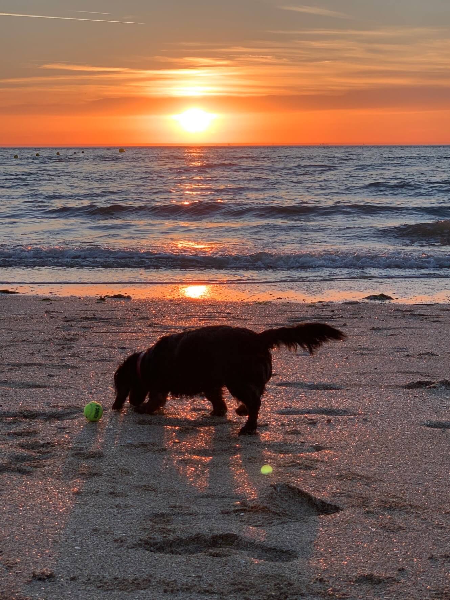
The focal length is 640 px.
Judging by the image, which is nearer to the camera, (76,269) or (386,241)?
(76,269)

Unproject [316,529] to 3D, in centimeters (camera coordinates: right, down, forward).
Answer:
(42, 105, 295)

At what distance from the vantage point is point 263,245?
1544cm

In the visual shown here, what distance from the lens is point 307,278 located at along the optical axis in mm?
11695

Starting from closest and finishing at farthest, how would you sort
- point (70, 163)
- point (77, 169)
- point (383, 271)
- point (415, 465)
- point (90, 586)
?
point (90, 586)
point (415, 465)
point (383, 271)
point (77, 169)
point (70, 163)

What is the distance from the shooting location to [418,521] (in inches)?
118

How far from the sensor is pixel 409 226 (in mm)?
18234

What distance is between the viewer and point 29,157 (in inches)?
3049

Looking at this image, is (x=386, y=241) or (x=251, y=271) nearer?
(x=251, y=271)

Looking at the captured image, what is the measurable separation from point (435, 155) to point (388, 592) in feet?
236

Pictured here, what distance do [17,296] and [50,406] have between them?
534 cm

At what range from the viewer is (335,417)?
451cm

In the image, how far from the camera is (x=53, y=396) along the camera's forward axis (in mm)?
4910

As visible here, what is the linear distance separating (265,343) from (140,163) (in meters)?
51.6

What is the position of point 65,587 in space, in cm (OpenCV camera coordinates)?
(-61, 110, 247)

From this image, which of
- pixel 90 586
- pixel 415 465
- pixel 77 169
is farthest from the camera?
pixel 77 169

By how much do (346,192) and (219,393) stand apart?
25.7 meters

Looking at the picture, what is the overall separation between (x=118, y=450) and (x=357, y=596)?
195 cm

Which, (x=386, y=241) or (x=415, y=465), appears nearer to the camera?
(x=415, y=465)

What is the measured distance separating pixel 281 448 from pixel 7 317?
5.07 metres

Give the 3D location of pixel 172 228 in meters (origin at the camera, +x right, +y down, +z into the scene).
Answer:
(-1.53, -2.08, 18.81)

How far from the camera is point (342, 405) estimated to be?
188 inches

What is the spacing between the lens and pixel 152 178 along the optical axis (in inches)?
1473
